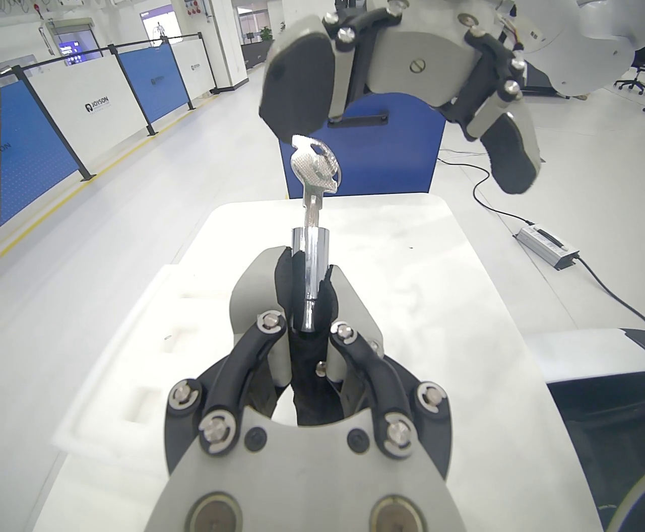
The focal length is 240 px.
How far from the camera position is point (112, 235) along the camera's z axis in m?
1.782

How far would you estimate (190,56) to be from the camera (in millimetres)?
4267

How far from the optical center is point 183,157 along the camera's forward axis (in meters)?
2.751

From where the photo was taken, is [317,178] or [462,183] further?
[462,183]

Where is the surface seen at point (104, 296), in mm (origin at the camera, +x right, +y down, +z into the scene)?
(-1182, 153, 1340)

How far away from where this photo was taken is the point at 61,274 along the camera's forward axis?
1521 millimetres

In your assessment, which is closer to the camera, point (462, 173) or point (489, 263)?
point (489, 263)

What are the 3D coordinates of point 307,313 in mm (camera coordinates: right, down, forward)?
(-1, 19, 107)

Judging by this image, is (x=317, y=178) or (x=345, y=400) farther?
(x=317, y=178)

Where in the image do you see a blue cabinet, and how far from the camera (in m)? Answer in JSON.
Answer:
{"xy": [382, 152], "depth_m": 0.598}

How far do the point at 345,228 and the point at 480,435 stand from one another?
0.409m

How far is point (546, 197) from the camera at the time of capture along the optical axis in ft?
5.016

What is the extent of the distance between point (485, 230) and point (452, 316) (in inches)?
52.61

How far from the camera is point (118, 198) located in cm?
222.0

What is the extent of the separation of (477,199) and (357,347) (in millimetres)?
1949

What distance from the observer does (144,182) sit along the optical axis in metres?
2.394

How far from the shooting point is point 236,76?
5204 millimetres

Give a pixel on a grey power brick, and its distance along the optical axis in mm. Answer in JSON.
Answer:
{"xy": [547, 246], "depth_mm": 1135}

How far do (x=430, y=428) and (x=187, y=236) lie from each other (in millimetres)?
1840
